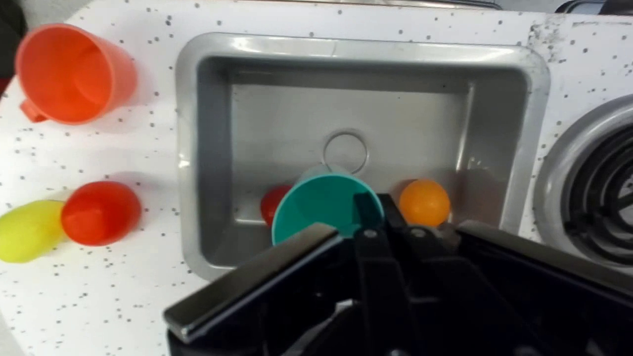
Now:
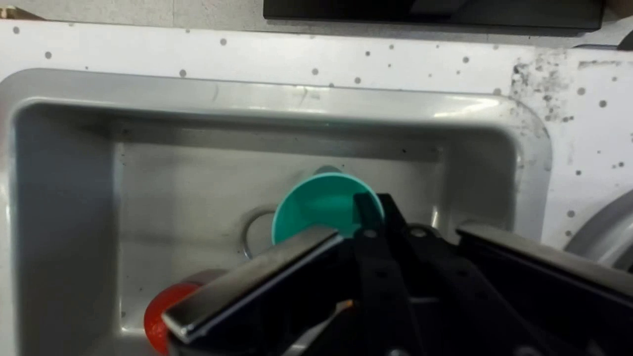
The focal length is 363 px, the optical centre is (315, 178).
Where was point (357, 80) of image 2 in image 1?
[428, 37]
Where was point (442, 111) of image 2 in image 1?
[481, 57]
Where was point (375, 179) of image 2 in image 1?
[422, 107]
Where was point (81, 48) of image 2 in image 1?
[242, 18]
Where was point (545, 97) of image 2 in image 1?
[549, 46]
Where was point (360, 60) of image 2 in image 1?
[431, 23]
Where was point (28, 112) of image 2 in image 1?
[204, 63]
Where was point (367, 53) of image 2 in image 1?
[435, 19]
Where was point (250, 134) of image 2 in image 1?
[332, 76]
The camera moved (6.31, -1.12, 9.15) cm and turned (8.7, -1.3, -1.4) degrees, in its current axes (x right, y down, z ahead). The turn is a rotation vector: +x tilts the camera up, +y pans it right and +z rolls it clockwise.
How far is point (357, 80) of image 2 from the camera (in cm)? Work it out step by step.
Same point in image 1: (428, 37)
Lens distortion: small
With the camera's turn undone = (428, 37) rotated by (-8.7, 1.3, 1.4) degrees = (434, 99)
Parallax in x = 434 - 357 = 77 px
Pixels from centre = 434 - 315 = 119 px
Depth = (focal length * move right - pixels from centre * move ahead) / parallax = (363 * 6.31 - 119 * 9.15) / 77 = (2290.53 - 1088.85) / 77 = 1201.68 / 77 = 15.6 cm
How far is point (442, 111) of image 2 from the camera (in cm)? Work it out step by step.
Same point in image 1: (481, 57)
Lens distortion: small
With the camera's turn undone = (481, 57) rotated by (-8.7, 1.3, 1.4) degrees = (487, 119)
Parallax in x = 487 - 442 = 45 px
Pixels from centre = 487 - 315 = 172 px
Depth = (focal length * move right - pixels from centre * move ahead) / parallax = (363 * 6.31 - 172 * 9.15) / 45 = (2290.53 - 1573.8) / 45 = 716.73 / 45 = 15.9 cm
